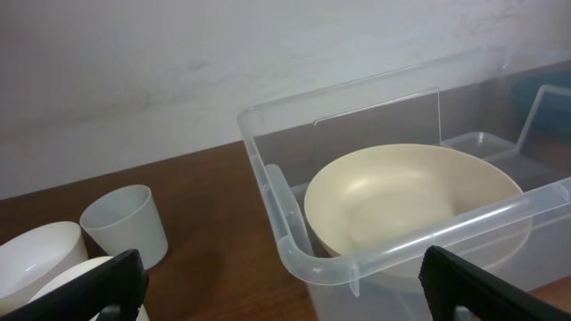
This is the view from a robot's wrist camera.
How far left or right of the fingertips is the white bowl at x=38, y=254?
Left by 0.318 meters.
Suppose you drive the end effector forward by 0.1 meters. Would you still come up short of the white plastic cup at x=118, y=224? Yes or no?
Yes.
how far till the fingertips are even with the white bowl at x=38, y=254
0.206 meters.
How far laterally do the gripper fingers have to travel to be aligned with the white plastic cup at x=118, y=224?
Left by 0.171 meters.
